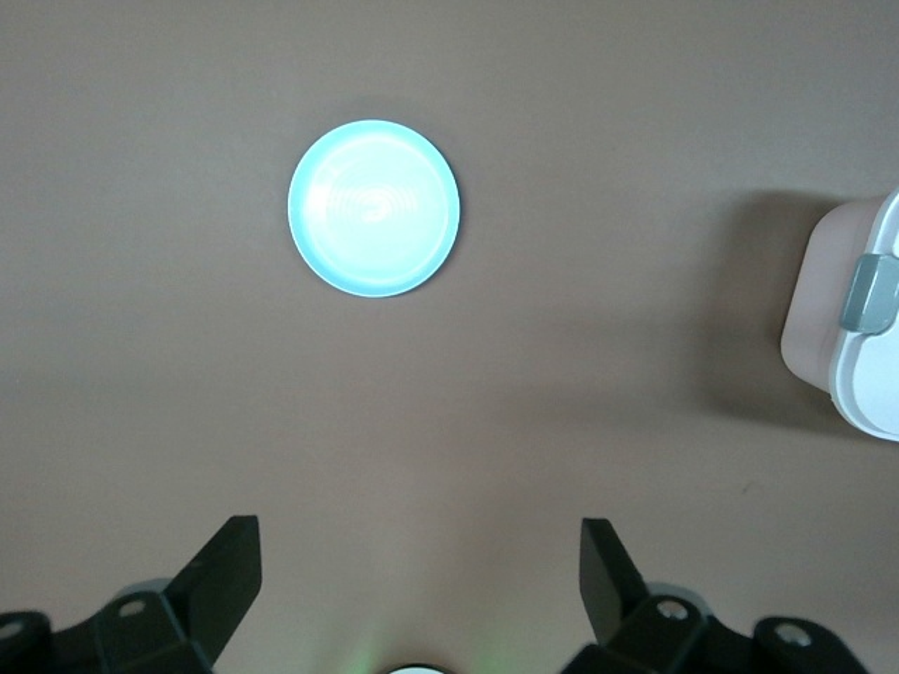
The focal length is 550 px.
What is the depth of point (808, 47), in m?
0.552
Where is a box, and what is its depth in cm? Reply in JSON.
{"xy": [857, 339], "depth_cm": 45.3}
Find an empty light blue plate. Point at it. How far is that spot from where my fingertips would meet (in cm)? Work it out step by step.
Where the fingertips would meet: pixel (419, 548), depth ~ 16.4 cm
Empty light blue plate: pixel (372, 208), depth ~ 59.2 cm
Forward = object depth - fingertip depth = 59.2 - 16.4 = 42.8 cm
Right of the fingertips ~ -7.8 cm
Down from the fingertips ~ -20.9 cm
Distance = sqrt(forward**2 + right**2 + down**2) = sqrt(42.8**2 + (-7.8)**2 + (-20.9)**2) = 48.3 cm
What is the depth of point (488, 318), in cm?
61.6
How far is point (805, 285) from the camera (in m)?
0.560
